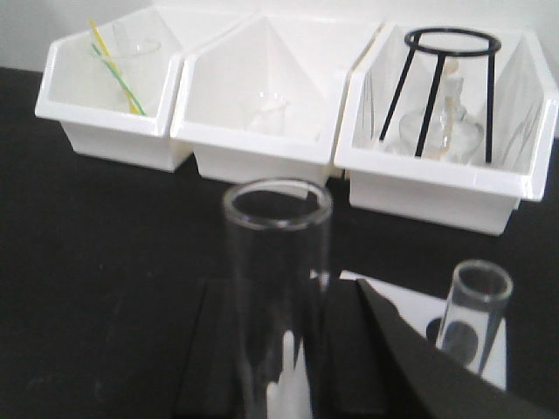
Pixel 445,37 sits 46 centimetres from the camera.
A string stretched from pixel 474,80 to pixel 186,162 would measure 30 centimetres.
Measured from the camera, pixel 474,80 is 42 centimetres away.
